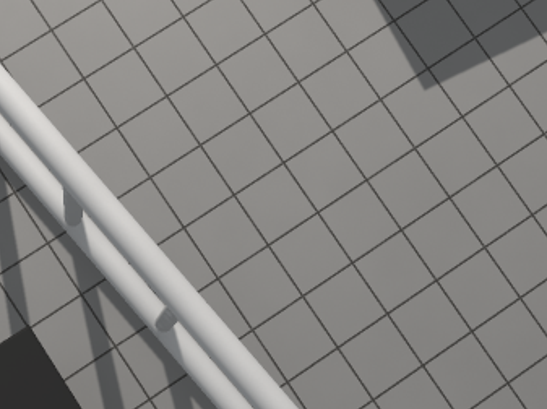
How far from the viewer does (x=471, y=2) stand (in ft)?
1.816

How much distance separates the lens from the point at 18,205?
20.17 inches

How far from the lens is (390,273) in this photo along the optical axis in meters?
0.529

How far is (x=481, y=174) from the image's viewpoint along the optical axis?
54.1 centimetres

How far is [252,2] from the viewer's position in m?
0.540
